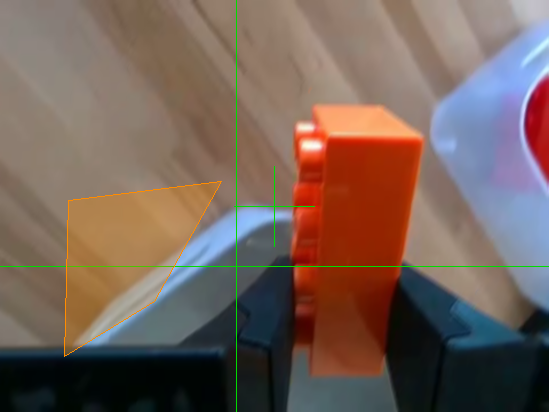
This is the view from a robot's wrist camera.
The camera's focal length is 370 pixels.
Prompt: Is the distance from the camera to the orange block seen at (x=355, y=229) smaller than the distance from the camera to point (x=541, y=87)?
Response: yes

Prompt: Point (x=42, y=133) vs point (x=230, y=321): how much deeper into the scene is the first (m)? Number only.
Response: 0.127

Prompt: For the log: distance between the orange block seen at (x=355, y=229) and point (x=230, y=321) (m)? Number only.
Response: 0.032

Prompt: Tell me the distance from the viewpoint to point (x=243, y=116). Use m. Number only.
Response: 0.208

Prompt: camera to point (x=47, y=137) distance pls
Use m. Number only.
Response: 0.196

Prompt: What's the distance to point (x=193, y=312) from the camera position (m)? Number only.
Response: 0.227

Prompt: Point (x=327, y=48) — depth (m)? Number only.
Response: 0.211

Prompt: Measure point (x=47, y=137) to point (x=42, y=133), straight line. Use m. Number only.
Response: 0.003

